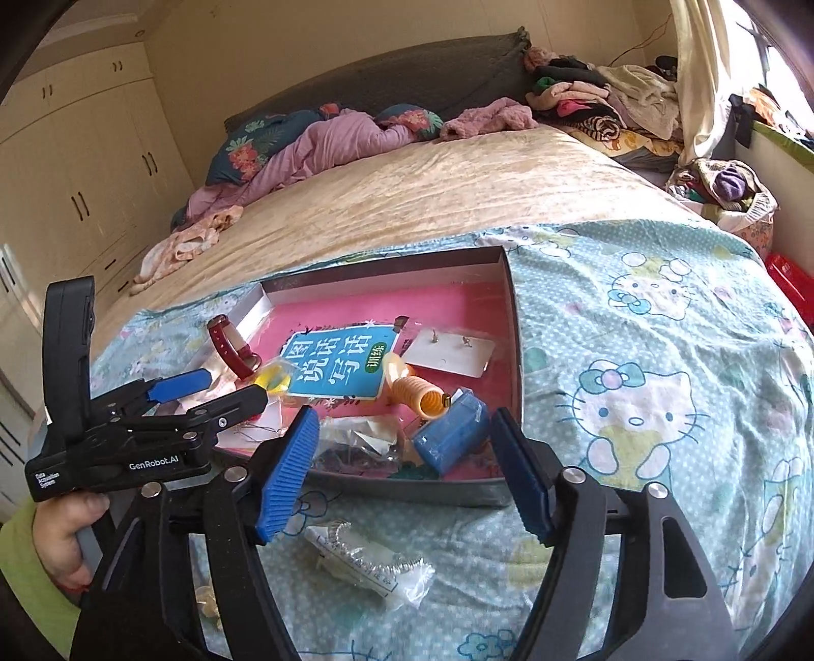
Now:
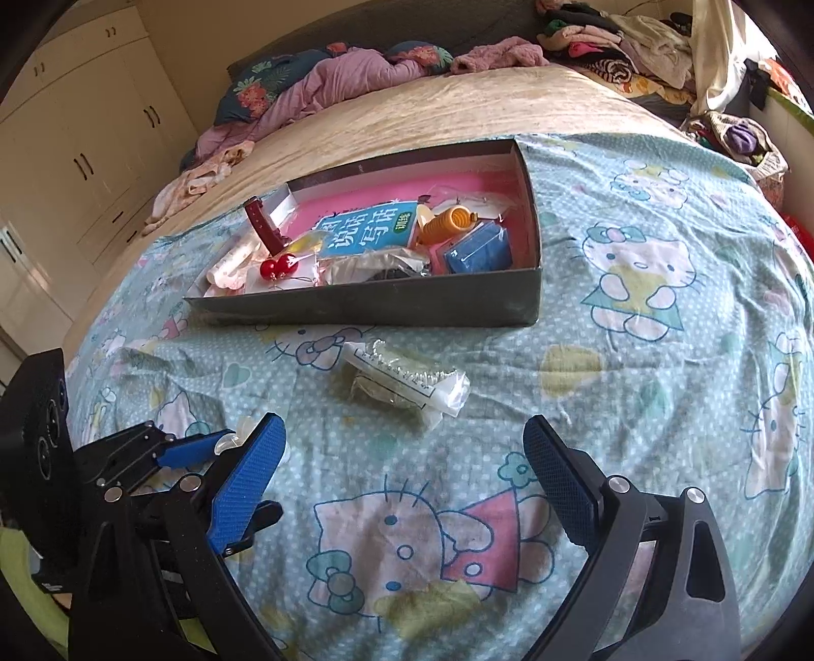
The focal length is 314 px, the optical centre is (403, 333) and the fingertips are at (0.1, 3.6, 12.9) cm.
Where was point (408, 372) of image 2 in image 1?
[370, 565]
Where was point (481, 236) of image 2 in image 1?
[456, 414]
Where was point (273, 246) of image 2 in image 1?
[241, 371]
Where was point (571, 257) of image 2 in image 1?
[558, 419]
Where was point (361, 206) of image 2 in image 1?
[335, 324]
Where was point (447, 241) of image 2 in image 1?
[417, 417]
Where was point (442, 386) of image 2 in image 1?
[405, 579]
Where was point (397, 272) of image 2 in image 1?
[360, 453]
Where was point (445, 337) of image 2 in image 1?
[413, 516]
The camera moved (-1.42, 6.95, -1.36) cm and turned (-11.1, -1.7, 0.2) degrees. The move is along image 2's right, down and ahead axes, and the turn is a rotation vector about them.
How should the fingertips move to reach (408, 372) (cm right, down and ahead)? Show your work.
Match in image 1: (370, 565)
Lens distortion: too large to triangulate
Depth ≈ 15.7 cm
Right of the camera = (x - centre x) * depth / focal length = (408 - 403) * 15.7 / 314 = 0.2 cm
Down from the camera = (y - centre y) * depth / focal length = (372 - 333) * 15.7 / 314 = 1.9 cm
From the fingertips = (right, down, depth) - fingertips = (0.2, 1.9, 15.7) - (0.1, 3.6, 12.9) = (0.1, -1.7, 2.8) cm
Between the fingers? no
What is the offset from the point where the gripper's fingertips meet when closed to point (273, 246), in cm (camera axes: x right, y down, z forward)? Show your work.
Match in image 1: (241, 371)
Lens distortion: too large to triangulate
Depth ≈ 28.0 cm
Right of the camera ≈ -12.7 cm
Down from the camera ≈ -8.5 cm
From the fingertips = (right, down, depth) - fingertips = (-12.7, -8.5, 28.0) - (0.1, 3.6, 12.9) = (-12.8, -12.1, 15.1) cm
Between the fingers? no
